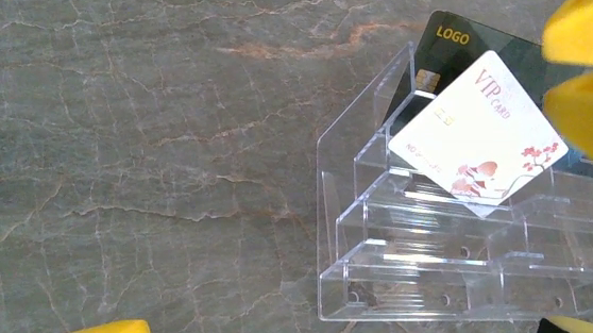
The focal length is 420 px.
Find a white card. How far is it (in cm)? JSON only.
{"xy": [480, 140], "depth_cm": 18.5}
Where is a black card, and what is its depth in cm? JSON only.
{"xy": [450, 46], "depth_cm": 16.9}
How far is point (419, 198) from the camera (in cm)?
20.2
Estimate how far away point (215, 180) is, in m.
0.216
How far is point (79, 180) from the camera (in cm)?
18.9
